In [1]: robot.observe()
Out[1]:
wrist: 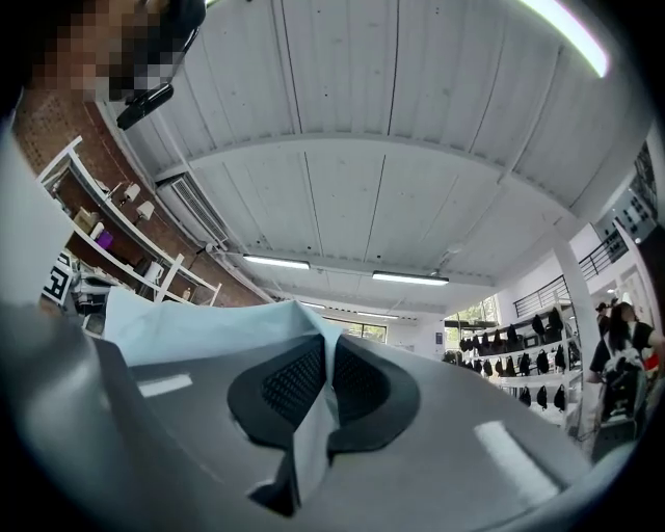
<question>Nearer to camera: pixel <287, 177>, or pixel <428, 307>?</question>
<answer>Pixel <287, 177>.</answer>
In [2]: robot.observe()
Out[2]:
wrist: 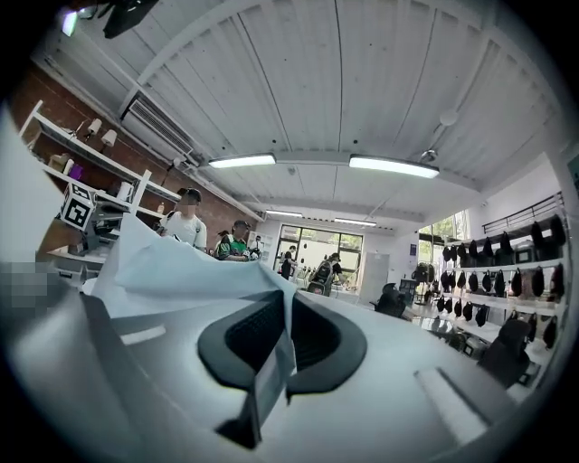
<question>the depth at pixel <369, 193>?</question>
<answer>272 centimeters.</answer>
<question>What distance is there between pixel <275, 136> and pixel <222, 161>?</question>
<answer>93 centimeters.</answer>
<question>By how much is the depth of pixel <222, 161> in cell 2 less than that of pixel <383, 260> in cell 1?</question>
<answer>62 centimeters.</answer>
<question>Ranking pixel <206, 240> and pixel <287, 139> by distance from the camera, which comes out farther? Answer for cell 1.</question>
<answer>Pixel <206, 240>.</answer>
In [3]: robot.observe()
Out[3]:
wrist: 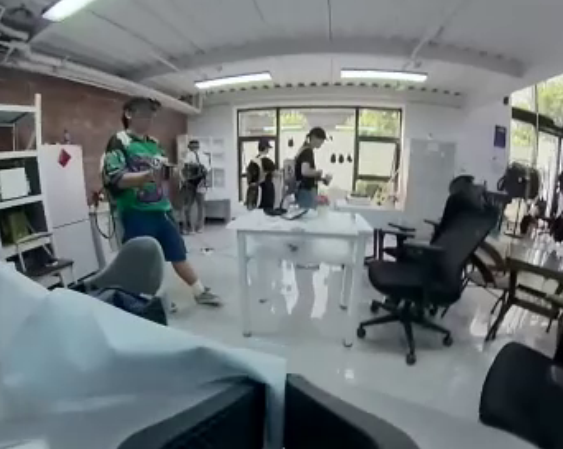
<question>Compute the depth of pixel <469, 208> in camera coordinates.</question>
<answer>139 centimeters.</answer>
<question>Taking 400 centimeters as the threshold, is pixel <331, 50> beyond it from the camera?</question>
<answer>No.</answer>
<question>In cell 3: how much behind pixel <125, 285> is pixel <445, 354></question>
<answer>31 centimeters.</answer>
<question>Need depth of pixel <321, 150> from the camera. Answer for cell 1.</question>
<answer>108 centimeters.</answer>
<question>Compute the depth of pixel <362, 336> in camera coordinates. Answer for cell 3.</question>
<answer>157 centimeters.</answer>
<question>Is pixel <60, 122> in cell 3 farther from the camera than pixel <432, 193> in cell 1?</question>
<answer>Yes.</answer>
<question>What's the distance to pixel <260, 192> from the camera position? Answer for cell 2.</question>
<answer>394 centimeters.</answer>
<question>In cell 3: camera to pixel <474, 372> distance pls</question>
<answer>115 centimeters.</answer>
